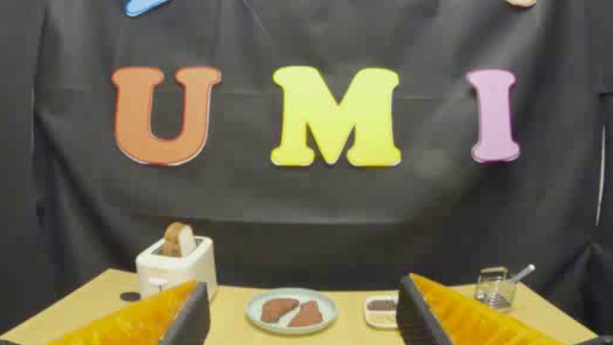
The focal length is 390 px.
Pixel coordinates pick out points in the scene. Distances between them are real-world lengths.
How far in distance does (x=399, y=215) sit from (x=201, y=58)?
73.0 cm

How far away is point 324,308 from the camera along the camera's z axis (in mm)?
808

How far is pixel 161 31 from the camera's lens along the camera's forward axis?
99.5 cm

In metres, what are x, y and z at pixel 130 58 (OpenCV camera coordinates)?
(-0.515, -0.371, 0.999)

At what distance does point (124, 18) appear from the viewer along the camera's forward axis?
99.5cm

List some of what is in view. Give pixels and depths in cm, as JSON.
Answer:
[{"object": "small dish", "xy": [380, 310], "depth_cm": 80.7}, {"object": "metal holder", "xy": [495, 285], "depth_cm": 76.9}, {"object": "plate", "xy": [291, 310], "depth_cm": 80.3}, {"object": "white toaster", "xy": [177, 262], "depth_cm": 71.9}]

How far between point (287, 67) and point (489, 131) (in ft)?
1.977

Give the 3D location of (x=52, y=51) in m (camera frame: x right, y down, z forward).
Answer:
(-0.781, -0.404, 0.944)

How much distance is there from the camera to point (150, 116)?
3.278 feet

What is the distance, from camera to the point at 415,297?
0.427 feet

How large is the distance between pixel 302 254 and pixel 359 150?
349mm

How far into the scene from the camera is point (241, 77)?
1001 mm

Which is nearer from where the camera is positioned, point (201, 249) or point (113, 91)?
point (201, 249)

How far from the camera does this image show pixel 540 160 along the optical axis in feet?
3.324

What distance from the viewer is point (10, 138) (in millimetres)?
867

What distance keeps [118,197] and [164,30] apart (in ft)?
1.866
